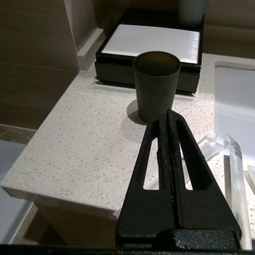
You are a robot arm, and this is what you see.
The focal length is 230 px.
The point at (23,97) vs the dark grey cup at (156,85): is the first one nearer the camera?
no

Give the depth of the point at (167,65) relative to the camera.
It's roughly 389 mm from the lens.

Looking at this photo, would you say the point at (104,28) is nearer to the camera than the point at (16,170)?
no

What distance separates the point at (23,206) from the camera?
I'd say 572 mm.

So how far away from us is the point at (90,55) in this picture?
About 554 mm from the camera.

